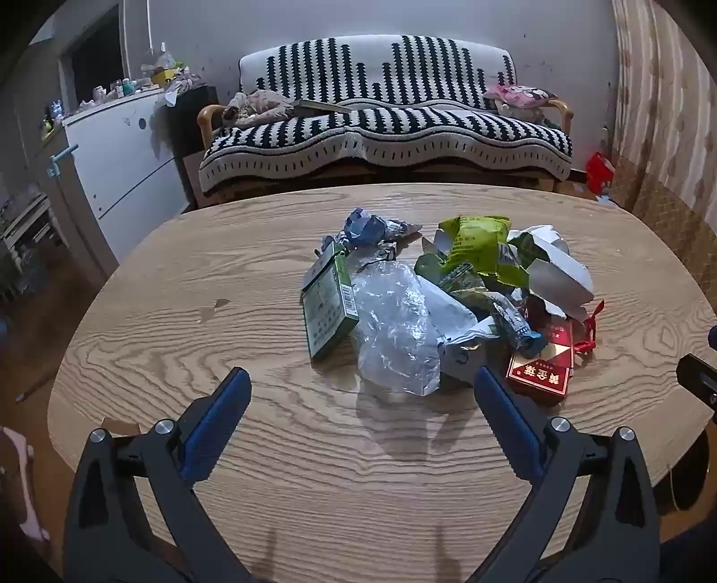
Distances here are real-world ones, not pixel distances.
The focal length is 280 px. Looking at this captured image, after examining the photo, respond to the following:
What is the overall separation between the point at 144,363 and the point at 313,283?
21.4 centimetres

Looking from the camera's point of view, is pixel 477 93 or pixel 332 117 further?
pixel 477 93

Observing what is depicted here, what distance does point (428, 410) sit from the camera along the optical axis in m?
0.19

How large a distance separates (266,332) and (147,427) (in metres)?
0.16

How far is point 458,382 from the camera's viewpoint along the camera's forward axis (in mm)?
202

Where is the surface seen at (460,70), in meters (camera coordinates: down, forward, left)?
(-1.230, 1.091, -0.565)

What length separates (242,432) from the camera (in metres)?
0.18

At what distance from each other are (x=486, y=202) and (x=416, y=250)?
0.20m

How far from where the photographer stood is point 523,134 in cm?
85.6

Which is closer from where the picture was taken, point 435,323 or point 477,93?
point 435,323

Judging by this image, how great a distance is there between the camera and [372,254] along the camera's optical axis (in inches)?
10.48

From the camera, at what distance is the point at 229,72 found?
1140mm

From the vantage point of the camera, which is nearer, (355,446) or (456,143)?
(355,446)

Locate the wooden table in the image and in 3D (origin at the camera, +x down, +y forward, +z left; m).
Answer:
[179, 314], at (0.028, 0.279, 0.214)

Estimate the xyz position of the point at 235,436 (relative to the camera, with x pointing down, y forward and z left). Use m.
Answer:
(0.113, 0.178, 0.096)

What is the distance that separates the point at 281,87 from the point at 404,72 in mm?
670

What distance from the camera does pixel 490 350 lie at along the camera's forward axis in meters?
0.20

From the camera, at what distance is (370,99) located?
1.18 metres
